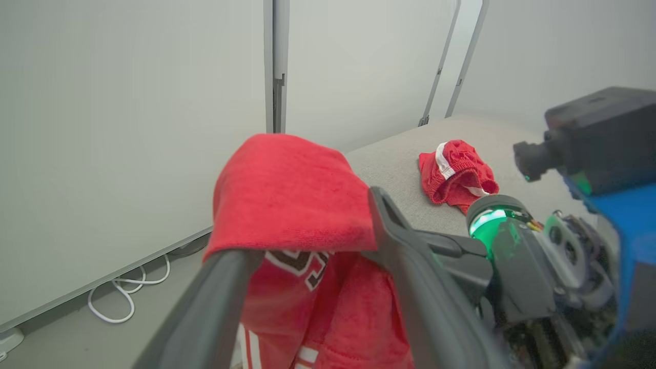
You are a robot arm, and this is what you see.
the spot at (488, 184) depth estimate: 45.3 centimeters
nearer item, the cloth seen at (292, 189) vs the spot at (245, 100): the cloth seen at (292, 189)
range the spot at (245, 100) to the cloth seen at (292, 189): 63.5 centimeters
